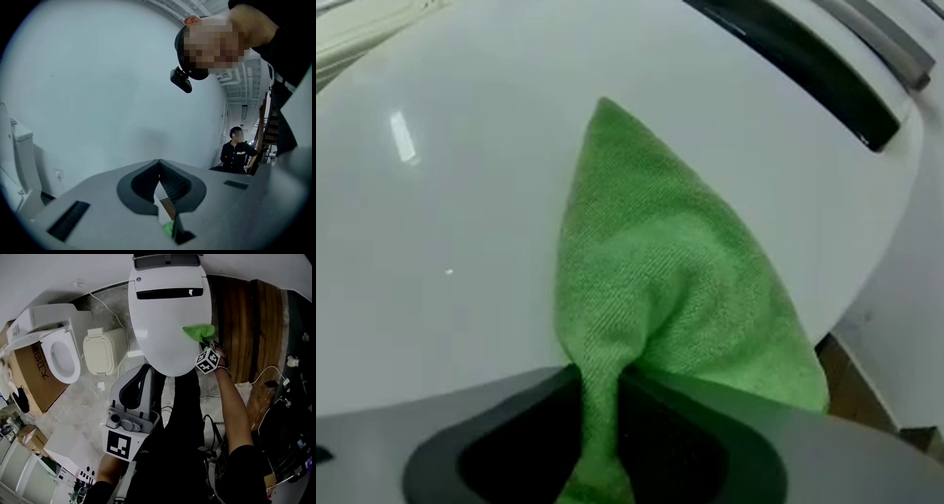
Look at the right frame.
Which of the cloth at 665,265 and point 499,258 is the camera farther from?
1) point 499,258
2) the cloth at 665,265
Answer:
1) point 499,258
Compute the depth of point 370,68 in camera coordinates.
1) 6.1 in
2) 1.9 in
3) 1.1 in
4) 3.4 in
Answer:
1) 6.1 in
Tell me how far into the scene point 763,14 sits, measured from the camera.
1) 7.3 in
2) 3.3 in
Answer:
1) 7.3 in
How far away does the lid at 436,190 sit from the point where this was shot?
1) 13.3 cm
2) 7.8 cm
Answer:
1) 13.3 cm
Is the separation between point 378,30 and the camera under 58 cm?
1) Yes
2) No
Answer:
1) Yes
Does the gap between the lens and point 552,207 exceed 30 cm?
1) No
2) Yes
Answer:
1) No
